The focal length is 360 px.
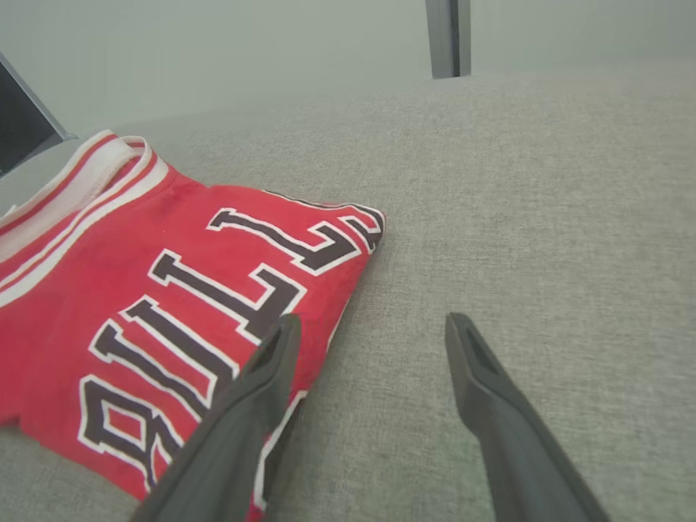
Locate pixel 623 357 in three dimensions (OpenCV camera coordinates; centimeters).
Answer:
(9.3, 3.2, 11.3)

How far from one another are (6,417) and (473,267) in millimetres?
203

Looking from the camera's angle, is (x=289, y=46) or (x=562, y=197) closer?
(x=562, y=197)

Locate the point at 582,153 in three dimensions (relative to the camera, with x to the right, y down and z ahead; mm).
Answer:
(127, -59, 192)

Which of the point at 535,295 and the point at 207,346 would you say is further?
the point at 535,295

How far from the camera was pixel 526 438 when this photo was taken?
6.4 centimetres

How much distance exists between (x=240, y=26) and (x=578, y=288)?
754 millimetres

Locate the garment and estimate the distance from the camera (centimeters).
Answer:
(118, 291), 13.8 centimeters

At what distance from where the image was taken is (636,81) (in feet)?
0.789

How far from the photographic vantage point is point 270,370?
0.083 metres

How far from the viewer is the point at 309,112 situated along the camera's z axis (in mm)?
331

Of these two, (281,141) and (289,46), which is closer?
(281,141)

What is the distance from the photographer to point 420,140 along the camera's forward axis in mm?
239

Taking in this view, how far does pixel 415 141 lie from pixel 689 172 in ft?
0.482

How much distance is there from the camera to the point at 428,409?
119 millimetres

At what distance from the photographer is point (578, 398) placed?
10.9 centimetres

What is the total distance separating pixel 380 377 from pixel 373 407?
11mm

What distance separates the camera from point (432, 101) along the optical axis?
0.282 meters
